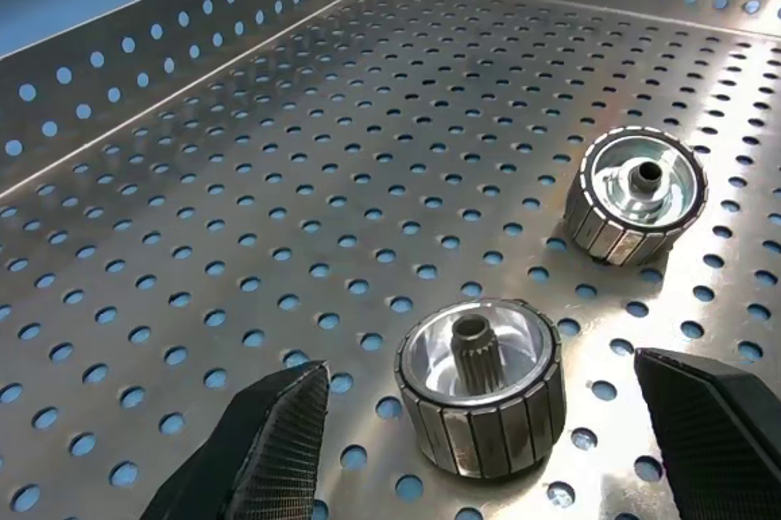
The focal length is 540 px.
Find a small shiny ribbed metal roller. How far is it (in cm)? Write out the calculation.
Pixel: (478, 364)
Edge pixels: (473, 301), (488, 477)
Size in pixels = √((488 − 473)² + (477 − 301)²) = 177 px
True size ≈ 3.9 cm
Distance = focal length × true size ÷ size in pixels = 540 × 3.9 ÷ 177 = 11.9 cm
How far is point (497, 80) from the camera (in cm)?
25.8
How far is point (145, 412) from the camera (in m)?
0.142
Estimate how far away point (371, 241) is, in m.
0.183
